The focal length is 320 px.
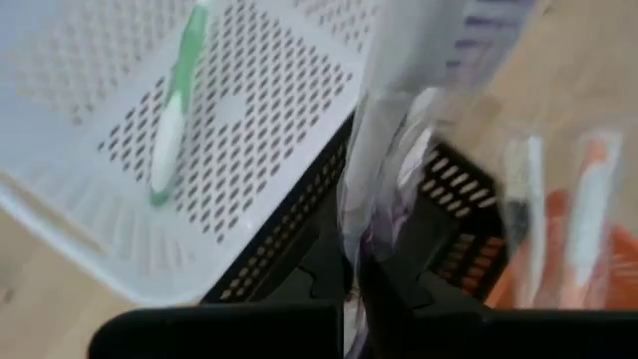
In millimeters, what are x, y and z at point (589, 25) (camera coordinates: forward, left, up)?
(253, -212, 125)

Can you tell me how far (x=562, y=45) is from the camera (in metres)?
0.248

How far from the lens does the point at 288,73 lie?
222mm

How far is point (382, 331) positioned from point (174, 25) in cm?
22.2

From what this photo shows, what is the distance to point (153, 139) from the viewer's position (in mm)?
207

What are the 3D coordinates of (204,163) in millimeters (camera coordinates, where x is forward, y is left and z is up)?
(206, 75, 13)

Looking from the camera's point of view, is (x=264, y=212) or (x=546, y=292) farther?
(x=264, y=212)

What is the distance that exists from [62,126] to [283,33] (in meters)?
0.156

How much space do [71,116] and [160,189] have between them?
0.262 feet

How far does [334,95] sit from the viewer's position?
22.1cm

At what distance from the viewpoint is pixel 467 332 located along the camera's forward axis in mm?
40

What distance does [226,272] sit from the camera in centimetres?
14.9

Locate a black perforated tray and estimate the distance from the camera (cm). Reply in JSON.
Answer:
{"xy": [451, 195], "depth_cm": 19.8}

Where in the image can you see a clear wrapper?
[371,150]

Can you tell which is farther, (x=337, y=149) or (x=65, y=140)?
(x=65, y=140)

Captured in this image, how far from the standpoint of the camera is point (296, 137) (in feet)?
0.704

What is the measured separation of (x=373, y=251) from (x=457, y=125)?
0.177 meters

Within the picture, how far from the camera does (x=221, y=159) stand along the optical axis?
0.209m

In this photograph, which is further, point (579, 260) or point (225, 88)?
point (225, 88)
